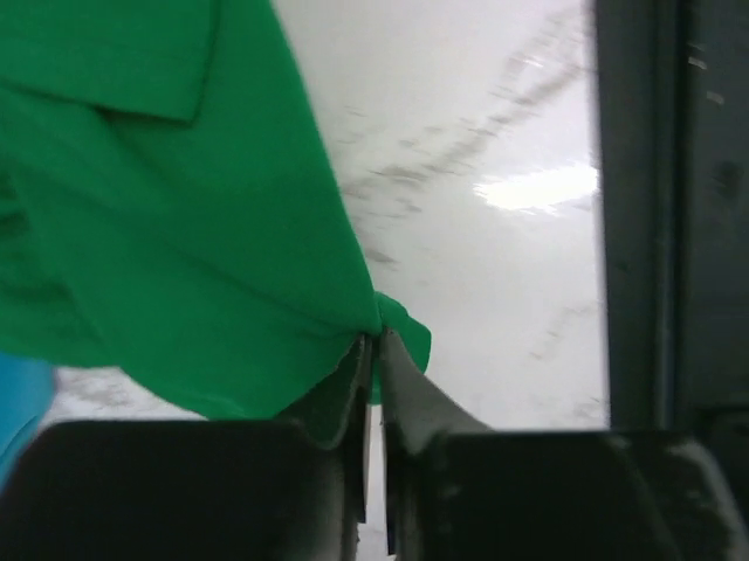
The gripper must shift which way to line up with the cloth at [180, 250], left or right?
With respect to the fingers, the cloth at [180, 250] is located on the left.
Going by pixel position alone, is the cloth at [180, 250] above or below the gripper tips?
The cloth at [180, 250] appears above the gripper tips in the picture.
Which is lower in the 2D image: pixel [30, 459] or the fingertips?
In the 2D image, pixel [30, 459] appears lower than the fingertips.
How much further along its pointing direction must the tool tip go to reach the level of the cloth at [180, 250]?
Counting only the direction the gripper points, the cloth at [180, 250] is ahead of the jaw tips by 2.0 in.
